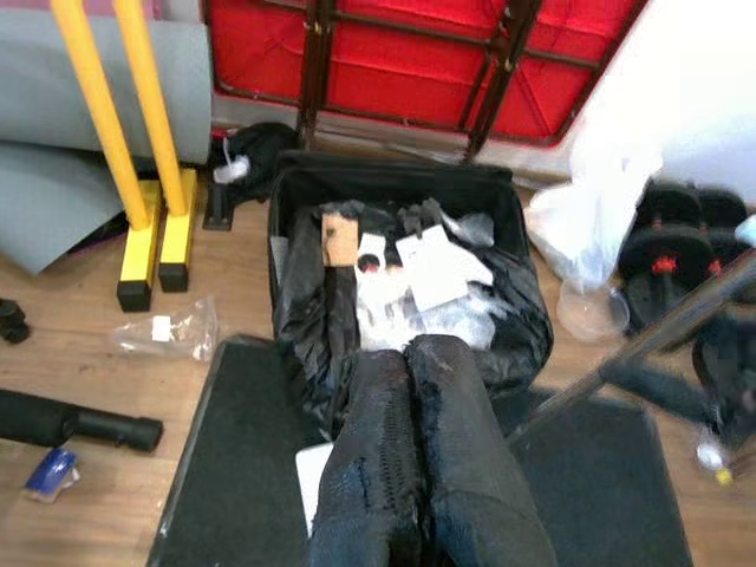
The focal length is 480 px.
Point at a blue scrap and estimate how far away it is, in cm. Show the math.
Location: (46, 469)
Edges: (40, 462), (66, 488)
Apparent size = sqrt((66 - 40)^2 + (488 - 462)^2) = 37 px
Physical size ≈ 5.9 cm
Distance = focal length * physical size / apparent size = 480 * 5.9 / 37 = 76.5 cm
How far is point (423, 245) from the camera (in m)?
0.909
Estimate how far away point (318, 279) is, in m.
0.806
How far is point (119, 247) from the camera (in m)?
1.021
